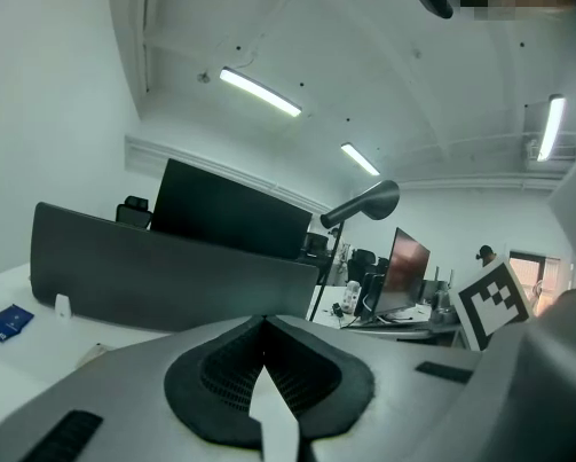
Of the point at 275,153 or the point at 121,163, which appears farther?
the point at 275,153

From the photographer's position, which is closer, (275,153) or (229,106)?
(229,106)

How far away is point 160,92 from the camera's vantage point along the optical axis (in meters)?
2.144

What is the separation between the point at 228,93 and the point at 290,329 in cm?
354.8

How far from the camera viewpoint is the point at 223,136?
9.455ft

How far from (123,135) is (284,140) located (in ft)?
10.099

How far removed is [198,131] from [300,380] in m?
3.560

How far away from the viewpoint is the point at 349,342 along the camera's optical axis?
0.073 metres

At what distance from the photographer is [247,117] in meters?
3.040

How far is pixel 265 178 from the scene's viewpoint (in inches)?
125.50

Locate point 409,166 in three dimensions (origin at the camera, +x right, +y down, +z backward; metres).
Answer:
(2.865, -1.470, -3.574)

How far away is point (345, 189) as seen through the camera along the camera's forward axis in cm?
466.9

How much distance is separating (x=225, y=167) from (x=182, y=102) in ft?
5.201

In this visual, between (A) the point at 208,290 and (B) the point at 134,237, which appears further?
(A) the point at 208,290

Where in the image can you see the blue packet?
(6,322)

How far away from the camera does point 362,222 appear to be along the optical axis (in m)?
4.222

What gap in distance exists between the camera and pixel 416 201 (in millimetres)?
3477

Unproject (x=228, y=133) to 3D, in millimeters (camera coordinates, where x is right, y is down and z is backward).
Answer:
(-1099, -1887, -2924)
